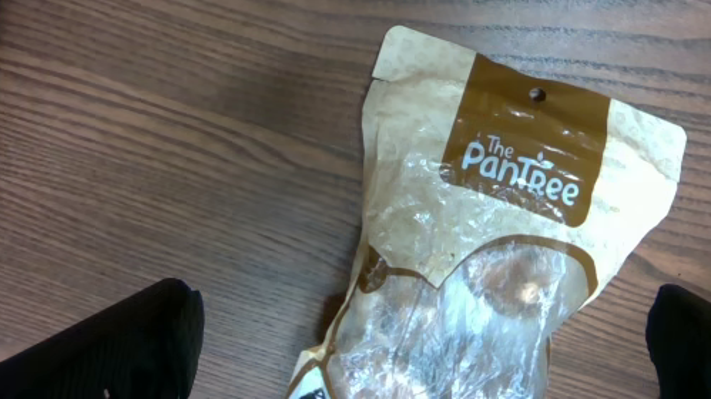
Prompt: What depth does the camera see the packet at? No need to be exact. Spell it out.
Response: twenty-one centimetres

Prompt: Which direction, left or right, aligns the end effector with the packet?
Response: right

